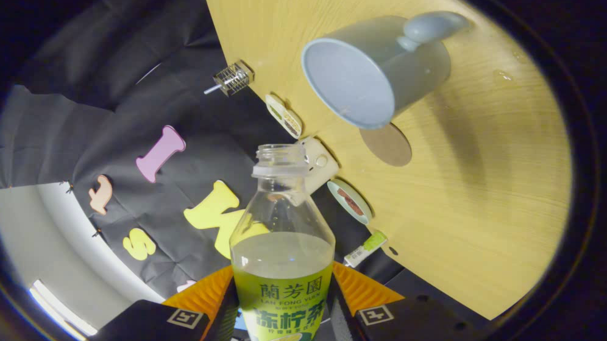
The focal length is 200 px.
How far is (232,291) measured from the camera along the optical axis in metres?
0.09

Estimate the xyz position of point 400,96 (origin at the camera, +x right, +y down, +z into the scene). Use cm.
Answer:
(5.6, -4.9, 9.5)

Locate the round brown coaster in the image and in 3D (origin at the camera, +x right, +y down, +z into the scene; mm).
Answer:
[389, 145], at (138, -48, 292)

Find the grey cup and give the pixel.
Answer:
(375, 72)

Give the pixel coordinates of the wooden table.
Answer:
(473,215)

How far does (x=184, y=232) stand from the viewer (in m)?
0.82

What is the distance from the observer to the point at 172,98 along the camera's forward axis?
0.70 meters

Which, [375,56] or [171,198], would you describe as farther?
[171,198]

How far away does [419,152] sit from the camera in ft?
0.80

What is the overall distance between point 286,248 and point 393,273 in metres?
1.09

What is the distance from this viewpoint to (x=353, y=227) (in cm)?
87.2

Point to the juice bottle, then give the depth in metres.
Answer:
(282,251), 0.088 metres

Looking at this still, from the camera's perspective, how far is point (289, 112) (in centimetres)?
53.1

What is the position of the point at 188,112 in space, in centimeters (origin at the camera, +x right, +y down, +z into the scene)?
(-49.6, -30.6, 72.3)

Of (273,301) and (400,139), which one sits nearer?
(273,301)

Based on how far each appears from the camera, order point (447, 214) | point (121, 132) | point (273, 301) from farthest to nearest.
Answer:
1. point (121, 132)
2. point (447, 214)
3. point (273, 301)

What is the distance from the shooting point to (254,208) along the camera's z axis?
0.337 ft

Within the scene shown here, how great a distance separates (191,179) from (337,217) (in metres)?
0.69

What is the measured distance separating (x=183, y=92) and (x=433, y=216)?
1010 mm

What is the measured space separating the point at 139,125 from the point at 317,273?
1.06 metres

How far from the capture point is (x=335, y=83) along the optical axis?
0.398 ft
